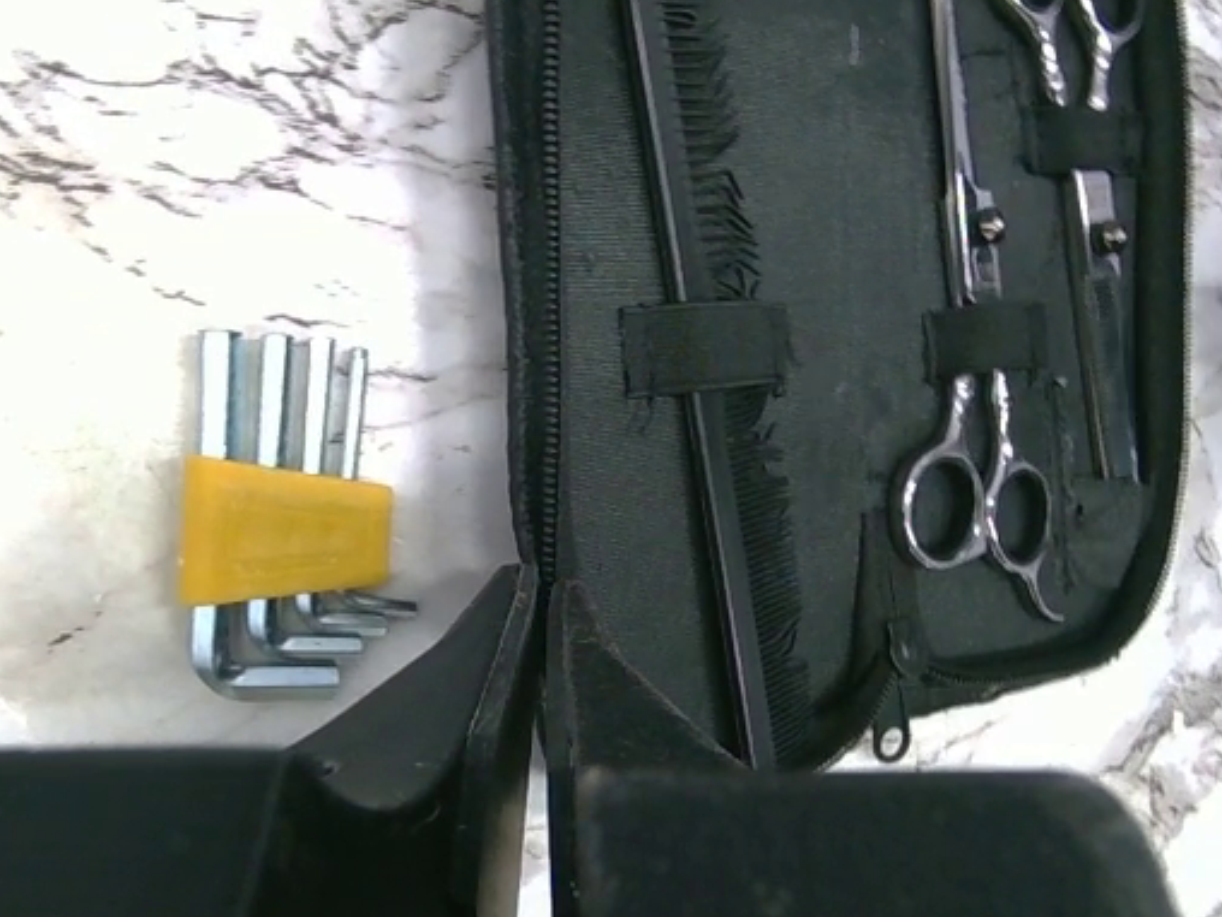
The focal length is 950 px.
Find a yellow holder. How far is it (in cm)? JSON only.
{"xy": [268, 533], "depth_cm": 14.8}
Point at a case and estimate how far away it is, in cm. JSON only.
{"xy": [835, 160], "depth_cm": 19.5}
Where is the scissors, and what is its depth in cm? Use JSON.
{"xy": [973, 220], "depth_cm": 21.2}
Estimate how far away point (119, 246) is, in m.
0.14
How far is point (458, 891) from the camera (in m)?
0.07
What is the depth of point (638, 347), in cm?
17.2
